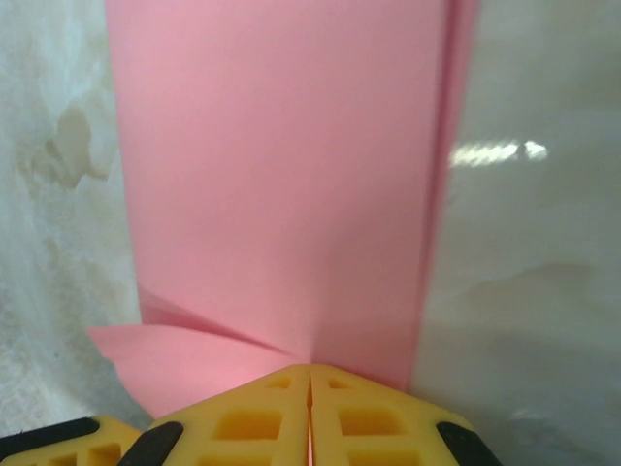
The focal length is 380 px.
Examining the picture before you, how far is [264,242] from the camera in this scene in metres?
0.090

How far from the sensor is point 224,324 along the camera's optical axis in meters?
0.107

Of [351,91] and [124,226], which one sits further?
[124,226]

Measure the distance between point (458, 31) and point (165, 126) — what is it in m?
0.075

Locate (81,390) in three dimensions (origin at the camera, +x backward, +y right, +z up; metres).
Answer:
(-0.194, -0.118, -0.079)

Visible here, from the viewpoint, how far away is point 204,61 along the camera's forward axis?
0.087m

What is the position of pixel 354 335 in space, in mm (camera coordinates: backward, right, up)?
(-81, 9, -21)

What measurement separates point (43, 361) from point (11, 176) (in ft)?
0.364

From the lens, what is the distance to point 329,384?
7.8 centimetres

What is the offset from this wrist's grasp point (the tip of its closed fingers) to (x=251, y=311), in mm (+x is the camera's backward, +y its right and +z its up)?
(-5, -16, 16)

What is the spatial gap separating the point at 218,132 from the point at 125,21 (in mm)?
46

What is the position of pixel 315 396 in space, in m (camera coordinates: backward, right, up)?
(-0.072, 0.001, -0.030)

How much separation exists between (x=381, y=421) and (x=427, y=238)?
3.5 cm

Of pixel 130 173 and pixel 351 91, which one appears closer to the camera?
pixel 351 91

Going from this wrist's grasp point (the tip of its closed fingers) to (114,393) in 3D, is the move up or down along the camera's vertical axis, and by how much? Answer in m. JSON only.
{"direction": "down", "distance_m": 0.035}

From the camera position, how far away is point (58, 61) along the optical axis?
0.128 meters

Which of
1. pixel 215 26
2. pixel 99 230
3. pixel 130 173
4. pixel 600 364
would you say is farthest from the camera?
pixel 99 230

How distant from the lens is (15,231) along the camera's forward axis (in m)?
0.195

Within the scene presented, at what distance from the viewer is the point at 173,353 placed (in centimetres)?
12.7

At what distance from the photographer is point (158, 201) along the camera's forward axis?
0.112m

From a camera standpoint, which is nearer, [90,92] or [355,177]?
[355,177]

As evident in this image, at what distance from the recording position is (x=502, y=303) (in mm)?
63

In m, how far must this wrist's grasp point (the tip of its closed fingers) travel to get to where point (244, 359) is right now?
0.023

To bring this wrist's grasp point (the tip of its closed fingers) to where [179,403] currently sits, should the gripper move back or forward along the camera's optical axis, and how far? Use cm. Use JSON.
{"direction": "forward", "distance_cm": 4.1}

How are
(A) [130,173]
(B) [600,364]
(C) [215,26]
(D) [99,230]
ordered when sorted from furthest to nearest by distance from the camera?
(D) [99,230] > (A) [130,173] > (C) [215,26] > (B) [600,364]

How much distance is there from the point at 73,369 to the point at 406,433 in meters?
0.195
